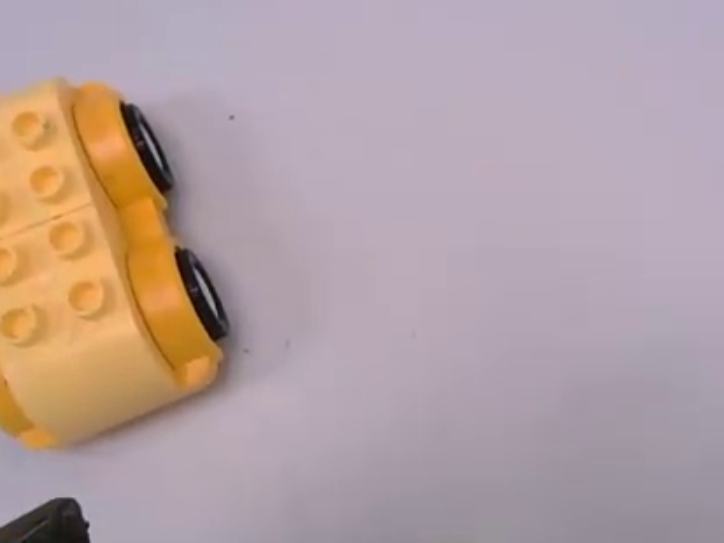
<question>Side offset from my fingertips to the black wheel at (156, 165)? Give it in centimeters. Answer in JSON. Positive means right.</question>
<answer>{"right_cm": -7.6}</answer>
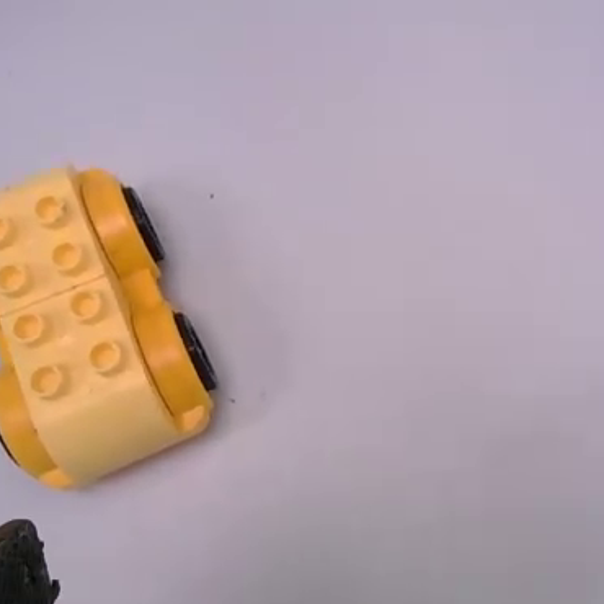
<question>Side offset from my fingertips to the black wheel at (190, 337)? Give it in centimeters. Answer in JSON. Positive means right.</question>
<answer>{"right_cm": -4.9}</answer>
